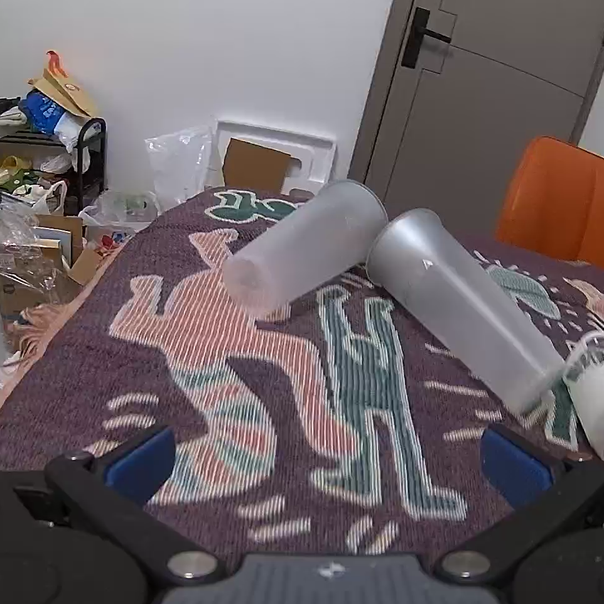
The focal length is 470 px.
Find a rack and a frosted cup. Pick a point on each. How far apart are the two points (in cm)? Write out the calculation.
Rack: at (95, 131), depth ≈ 146.6 cm
Frosted cup: at (322, 238), depth ≈ 37.7 cm
Offset in the image plane ≈ 105.6 cm
Depth offset = 146.6 − 37.7 = 108.9 cm
Straight-line distance = √(offset in the image plane² + depth offset²) = √(105.6² + 108.9²) = 151.7 cm
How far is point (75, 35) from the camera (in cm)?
133.7
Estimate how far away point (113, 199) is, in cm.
152.1
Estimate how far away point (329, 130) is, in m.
1.605
